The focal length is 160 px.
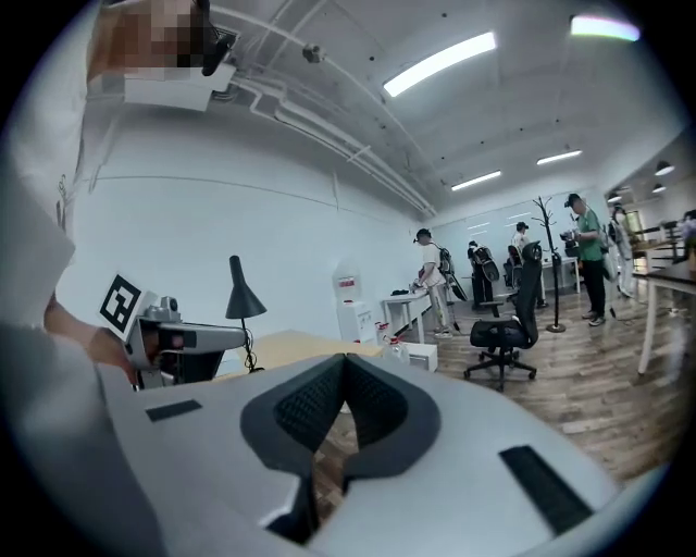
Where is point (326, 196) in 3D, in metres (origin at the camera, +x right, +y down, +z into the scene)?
(-0.293, -1.076, 2.072)

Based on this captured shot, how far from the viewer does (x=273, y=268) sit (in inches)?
56.36

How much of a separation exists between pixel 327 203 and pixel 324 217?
0.23m

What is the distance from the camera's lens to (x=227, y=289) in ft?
3.67

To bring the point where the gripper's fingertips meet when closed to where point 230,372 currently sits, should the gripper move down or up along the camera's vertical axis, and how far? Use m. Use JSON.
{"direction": "down", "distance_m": 0.399}

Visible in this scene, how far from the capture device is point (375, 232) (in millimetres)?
2782

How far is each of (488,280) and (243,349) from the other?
410.9 cm

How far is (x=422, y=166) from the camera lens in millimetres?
3680

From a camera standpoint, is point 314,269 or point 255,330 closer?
point 255,330

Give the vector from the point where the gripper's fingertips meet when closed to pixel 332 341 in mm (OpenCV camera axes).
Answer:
(-94, 347, 861)

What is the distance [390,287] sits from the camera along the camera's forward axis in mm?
2828

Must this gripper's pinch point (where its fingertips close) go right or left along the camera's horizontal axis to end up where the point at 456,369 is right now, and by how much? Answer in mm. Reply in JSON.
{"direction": "right", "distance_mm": 1151}

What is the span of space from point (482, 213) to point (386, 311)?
4.12 metres

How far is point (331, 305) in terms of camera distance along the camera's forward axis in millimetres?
1839

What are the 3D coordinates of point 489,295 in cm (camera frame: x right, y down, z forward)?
(333.6, 45.4, 315.7)

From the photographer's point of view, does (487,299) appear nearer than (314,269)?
No

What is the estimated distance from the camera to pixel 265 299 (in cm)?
133.5

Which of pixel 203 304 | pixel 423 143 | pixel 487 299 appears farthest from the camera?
pixel 487 299

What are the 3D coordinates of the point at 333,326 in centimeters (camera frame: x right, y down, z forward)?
(-17.3, 57.5, 180.7)

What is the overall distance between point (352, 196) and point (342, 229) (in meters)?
0.73

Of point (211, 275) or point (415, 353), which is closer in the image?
point (211, 275)

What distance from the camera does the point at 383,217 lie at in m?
3.11

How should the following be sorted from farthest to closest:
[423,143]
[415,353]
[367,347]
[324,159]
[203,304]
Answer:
[423,143] > [324,159] > [415,353] > [203,304] > [367,347]

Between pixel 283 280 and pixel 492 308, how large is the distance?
2.15 m

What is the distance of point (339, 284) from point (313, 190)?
4.039 feet

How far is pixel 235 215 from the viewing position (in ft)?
4.02

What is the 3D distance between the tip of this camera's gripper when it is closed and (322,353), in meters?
0.78
